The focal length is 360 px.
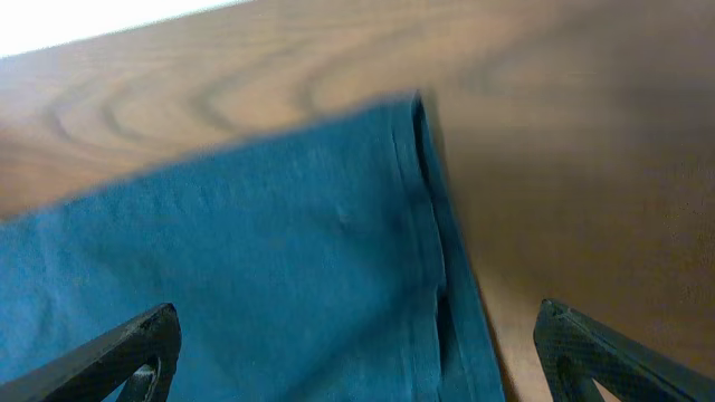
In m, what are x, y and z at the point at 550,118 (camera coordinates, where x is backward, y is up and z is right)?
(-0.176, 0.039, 0.096)

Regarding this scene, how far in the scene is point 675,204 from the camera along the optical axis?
5.81 inches

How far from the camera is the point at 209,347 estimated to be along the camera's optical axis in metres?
0.209

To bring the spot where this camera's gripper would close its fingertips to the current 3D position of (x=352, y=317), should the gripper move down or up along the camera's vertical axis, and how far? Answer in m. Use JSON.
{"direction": "down", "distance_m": 0.025}

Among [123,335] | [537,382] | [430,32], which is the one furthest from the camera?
[430,32]

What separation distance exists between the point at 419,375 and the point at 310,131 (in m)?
0.151

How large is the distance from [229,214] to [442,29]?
0.573 ft

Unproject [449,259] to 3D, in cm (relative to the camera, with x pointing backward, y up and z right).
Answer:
(-17.5, -2.9, 4.6)

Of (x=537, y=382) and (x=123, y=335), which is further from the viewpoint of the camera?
(x=537, y=382)

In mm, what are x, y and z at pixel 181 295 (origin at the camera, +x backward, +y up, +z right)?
(-228, -61, -109)

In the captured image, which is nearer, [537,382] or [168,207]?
[537,382]

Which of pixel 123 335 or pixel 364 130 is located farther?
pixel 364 130

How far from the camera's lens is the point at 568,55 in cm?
18.2

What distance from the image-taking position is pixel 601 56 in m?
0.176

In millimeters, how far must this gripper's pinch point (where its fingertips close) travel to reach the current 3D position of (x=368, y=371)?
92

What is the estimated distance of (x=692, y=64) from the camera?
0.527 feet

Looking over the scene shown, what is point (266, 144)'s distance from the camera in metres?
0.239

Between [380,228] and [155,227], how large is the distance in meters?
0.166

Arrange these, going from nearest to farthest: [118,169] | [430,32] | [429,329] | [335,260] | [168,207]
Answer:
[429,329] < [335,260] < [430,32] < [168,207] < [118,169]

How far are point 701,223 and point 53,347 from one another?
382 millimetres

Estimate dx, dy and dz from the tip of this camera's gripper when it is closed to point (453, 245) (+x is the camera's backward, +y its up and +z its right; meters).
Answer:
(-0.081, 0.013, 0.048)

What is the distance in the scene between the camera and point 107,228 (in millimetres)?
272

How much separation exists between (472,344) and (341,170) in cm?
11.4

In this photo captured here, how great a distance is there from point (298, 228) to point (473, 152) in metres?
0.105

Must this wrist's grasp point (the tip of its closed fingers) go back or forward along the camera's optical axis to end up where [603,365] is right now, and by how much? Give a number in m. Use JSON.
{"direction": "back", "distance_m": 0.026}

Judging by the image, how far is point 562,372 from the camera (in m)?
0.082

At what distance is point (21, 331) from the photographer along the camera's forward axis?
271mm
